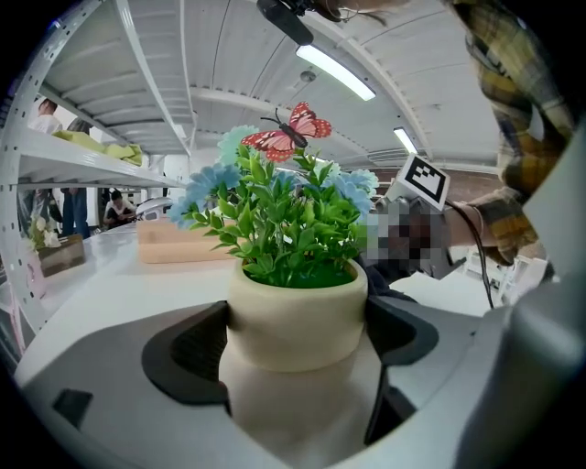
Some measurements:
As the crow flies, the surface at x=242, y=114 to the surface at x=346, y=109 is 237 cm.
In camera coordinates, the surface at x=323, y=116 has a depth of 254 cm.
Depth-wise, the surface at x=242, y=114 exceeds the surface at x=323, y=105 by 43 cm.
